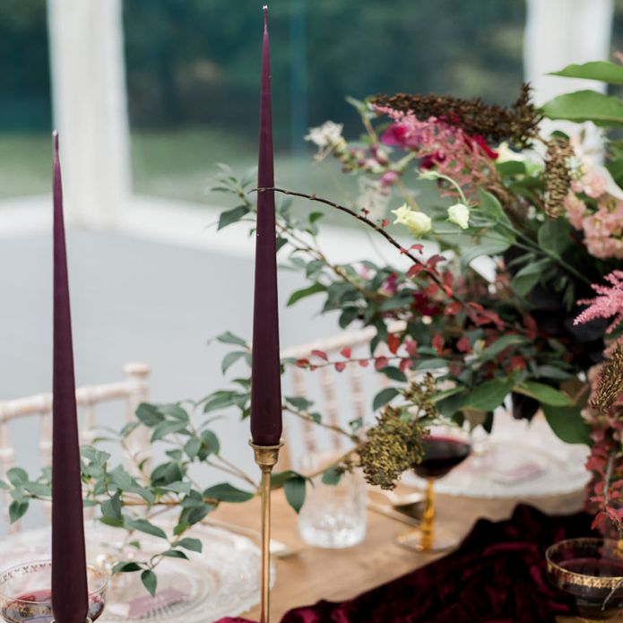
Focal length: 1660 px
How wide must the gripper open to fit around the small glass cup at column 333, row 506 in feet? I'd say 0.2 feet.
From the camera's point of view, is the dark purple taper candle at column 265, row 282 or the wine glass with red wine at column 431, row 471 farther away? The wine glass with red wine is farther.
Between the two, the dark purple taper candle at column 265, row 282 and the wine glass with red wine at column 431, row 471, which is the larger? Probably the dark purple taper candle.
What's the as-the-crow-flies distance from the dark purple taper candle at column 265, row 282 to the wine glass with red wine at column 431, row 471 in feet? roughly 1.5 feet
